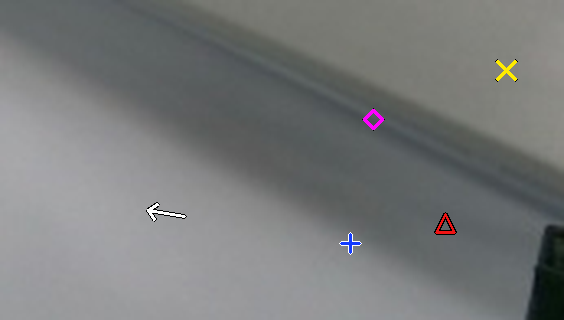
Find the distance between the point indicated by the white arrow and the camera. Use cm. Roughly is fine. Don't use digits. twenty-one centimetres
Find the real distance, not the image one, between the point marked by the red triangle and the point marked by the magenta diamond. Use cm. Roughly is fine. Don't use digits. four centimetres
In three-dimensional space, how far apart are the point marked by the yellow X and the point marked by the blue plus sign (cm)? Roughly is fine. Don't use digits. eight centimetres
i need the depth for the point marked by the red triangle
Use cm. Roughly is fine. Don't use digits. twenty-two centimetres
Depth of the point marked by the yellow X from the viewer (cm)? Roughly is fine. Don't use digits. twenty-four centimetres
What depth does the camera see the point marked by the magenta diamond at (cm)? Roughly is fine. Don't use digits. twenty-four centimetres
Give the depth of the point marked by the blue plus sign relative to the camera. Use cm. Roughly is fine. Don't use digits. twenty-one centimetres
